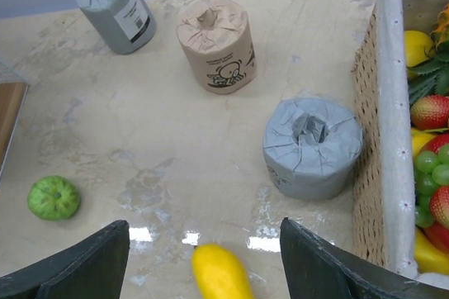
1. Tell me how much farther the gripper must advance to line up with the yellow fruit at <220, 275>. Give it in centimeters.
~9.3 centimeters
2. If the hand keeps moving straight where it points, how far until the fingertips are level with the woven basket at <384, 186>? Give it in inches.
~4.0 inches
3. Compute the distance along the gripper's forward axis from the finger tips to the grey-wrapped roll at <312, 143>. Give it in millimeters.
~196 millimeters
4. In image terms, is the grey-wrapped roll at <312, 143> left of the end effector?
nope
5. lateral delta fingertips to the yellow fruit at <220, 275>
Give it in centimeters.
right 1.9 centimeters
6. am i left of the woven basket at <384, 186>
yep
